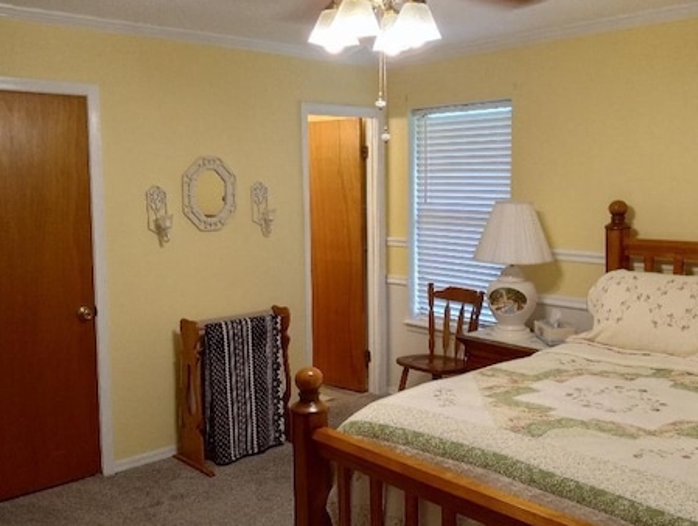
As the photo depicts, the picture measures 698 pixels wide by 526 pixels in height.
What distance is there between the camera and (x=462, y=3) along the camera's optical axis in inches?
127

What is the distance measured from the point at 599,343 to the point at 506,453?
1407mm

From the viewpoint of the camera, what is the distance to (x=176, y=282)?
4.00 meters

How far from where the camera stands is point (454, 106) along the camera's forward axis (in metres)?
4.40

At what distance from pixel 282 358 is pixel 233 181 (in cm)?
106

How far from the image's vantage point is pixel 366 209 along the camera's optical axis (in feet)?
16.2

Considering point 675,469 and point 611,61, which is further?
point 611,61

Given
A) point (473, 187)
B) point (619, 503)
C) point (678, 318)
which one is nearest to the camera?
point (619, 503)

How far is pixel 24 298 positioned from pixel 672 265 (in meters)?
3.13

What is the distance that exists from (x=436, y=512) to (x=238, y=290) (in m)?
2.49

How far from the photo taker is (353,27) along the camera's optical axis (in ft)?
7.16

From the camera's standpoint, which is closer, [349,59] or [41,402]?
[41,402]

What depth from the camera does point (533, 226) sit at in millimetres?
3761

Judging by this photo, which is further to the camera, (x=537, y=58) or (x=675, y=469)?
(x=537, y=58)

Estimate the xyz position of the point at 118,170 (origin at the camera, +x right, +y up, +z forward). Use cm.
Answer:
(-118, 48, 374)

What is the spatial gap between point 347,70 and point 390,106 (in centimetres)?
38

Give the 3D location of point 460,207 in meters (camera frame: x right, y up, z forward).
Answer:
(0.71, 0.35, 4.50)

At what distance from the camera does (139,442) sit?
3.96 m

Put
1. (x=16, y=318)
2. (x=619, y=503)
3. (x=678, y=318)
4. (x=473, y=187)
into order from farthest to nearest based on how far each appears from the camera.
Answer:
1. (x=473, y=187)
2. (x=16, y=318)
3. (x=678, y=318)
4. (x=619, y=503)

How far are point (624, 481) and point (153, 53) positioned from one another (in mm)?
3149

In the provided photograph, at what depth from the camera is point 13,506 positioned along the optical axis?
349 cm

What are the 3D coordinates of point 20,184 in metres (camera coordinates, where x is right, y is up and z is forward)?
(-1.54, 0.37, 3.45)

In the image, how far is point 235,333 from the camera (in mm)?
3926
